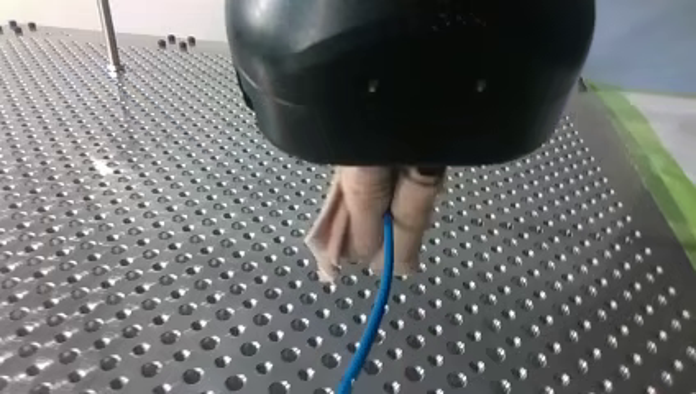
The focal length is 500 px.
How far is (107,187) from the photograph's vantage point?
36.4 cm

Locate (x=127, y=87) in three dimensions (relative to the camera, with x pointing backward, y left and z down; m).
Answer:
(-0.544, 0.246, -0.135)

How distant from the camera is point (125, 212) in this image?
0.34 metres

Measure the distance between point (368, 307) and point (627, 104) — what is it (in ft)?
1.57

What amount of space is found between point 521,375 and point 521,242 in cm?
11.4

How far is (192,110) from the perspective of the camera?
1.636 ft

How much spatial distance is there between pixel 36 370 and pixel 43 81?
0.43 m

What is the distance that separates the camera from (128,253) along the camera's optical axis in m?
0.30

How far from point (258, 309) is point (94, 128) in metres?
0.29

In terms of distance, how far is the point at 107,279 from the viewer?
0.28 meters

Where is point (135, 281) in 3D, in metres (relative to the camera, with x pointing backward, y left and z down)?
(-0.281, 0.122, 0.039)

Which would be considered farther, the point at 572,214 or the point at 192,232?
the point at 572,214

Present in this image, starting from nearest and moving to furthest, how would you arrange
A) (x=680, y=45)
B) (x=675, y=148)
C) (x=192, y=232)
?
1. (x=192, y=232)
2. (x=675, y=148)
3. (x=680, y=45)

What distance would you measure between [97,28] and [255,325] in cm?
71.0

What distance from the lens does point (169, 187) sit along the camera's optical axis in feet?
1.21

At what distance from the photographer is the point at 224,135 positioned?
45.4cm

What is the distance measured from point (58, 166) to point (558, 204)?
386 mm

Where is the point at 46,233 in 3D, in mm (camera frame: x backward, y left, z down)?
(-314, 192, 13)

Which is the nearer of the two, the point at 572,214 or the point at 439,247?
the point at 439,247

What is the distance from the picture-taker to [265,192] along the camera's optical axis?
0.37 m

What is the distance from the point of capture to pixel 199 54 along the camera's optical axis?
66.1cm

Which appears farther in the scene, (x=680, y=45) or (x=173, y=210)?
(x=680, y=45)

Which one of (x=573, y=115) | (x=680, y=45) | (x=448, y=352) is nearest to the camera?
(x=448, y=352)
